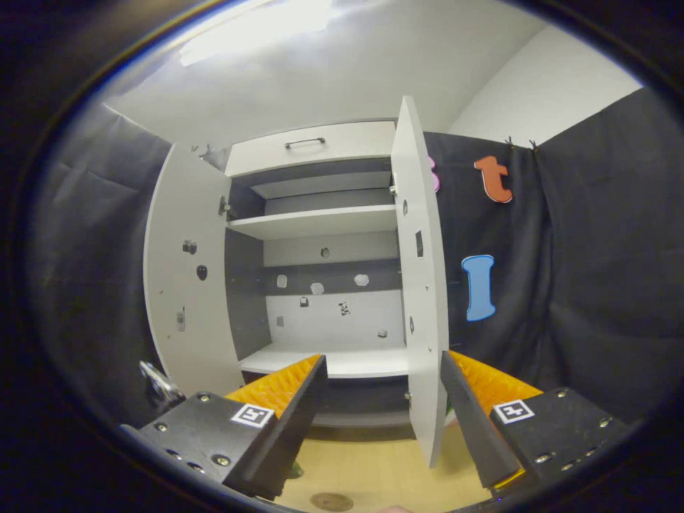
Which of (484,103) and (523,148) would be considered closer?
(523,148)

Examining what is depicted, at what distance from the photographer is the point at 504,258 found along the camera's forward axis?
799 millimetres

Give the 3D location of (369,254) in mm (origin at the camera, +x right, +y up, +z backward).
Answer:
(98, 10, -812)

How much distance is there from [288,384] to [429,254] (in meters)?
0.229

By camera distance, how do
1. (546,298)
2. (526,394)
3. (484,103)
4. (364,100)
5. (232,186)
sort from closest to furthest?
1. (526,394)
2. (232,186)
3. (546,298)
4. (484,103)
5. (364,100)

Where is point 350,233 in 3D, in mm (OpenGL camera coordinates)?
(28, 94, -814)

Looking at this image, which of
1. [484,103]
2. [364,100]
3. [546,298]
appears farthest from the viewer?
[364,100]

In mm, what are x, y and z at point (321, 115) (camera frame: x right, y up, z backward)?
(-258, 1498, -1765)

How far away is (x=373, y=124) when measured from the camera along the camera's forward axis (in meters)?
0.559

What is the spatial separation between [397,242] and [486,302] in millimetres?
487

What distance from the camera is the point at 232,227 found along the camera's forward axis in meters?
0.612

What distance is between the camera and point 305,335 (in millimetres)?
816

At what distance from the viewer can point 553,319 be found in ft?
2.306

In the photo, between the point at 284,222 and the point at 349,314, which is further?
the point at 349,314

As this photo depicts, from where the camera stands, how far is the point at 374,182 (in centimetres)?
74.0

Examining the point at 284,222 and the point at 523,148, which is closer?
the point at 284,222

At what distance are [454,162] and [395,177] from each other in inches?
22.17

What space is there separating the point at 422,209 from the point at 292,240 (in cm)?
63.3

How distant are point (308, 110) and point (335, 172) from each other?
1635 mm

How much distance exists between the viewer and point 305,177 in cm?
66.7

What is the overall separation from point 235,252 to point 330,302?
0.389 m

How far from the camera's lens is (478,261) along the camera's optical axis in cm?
80.7

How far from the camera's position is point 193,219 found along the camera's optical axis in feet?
1.416
